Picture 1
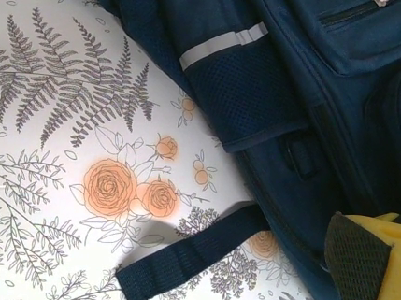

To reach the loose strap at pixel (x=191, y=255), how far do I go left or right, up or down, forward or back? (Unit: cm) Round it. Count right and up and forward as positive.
+3, -14, +11
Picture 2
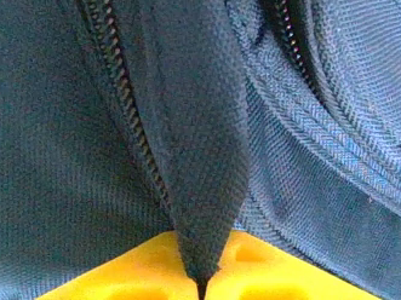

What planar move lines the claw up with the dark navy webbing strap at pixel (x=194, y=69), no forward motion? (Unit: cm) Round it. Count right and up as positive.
+0, +4
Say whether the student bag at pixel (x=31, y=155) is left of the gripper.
Yes
